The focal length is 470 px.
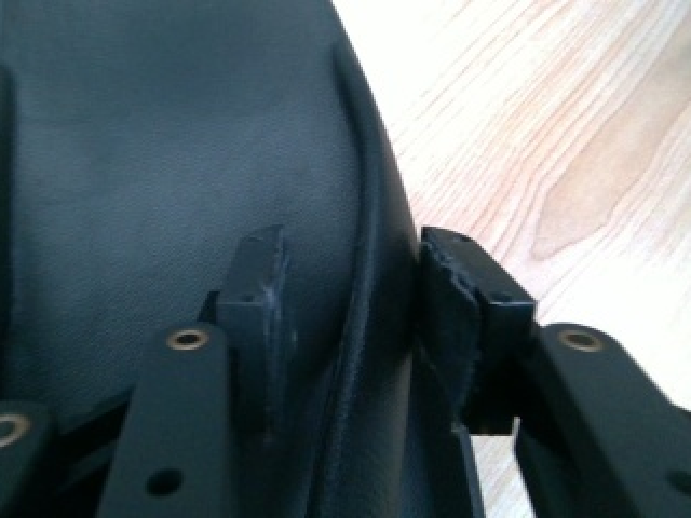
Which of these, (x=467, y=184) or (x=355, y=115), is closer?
(x=355, y=115)

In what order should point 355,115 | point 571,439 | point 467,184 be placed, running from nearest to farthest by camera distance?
point 571,439, point 355,115, point 467,184

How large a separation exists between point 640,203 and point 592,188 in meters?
0.020

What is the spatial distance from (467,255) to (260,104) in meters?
0.069

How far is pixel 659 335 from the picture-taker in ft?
0.543

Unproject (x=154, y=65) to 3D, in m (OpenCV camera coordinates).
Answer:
(-0.048, -0.049, 0.114)

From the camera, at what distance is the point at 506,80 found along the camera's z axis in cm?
16.8

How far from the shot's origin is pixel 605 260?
0.165m

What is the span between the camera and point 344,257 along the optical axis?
11.9 centimetres

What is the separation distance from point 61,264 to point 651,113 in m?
0.203

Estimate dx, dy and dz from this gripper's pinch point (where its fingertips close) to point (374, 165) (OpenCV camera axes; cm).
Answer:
(0.6, -2.5, 0.4)

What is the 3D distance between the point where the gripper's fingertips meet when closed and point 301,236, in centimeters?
1.5

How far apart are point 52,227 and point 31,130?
0.024 meters

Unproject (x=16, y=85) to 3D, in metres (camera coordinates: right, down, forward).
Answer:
(-0.076, -0.040, 0.101)

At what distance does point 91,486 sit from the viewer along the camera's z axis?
0.059 m

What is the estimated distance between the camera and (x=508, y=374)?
7.9 cm

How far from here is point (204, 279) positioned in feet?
0.351

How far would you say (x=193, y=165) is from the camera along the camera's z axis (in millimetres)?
114

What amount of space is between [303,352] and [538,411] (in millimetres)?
53

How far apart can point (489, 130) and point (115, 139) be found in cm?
11.7

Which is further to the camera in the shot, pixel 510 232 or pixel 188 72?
pixel 510 232

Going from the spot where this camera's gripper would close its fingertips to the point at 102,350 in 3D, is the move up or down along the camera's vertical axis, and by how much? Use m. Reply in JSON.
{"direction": "down", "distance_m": 0.018}

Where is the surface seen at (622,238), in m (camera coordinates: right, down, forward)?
(0.095, -0.007, 0.169)

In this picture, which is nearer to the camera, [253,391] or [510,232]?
[253,391]

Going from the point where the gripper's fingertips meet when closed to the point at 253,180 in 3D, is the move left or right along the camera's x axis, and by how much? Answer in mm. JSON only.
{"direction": "left", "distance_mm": 24}

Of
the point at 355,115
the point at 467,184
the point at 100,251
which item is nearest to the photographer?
the point at 100,251

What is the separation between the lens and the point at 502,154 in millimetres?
162
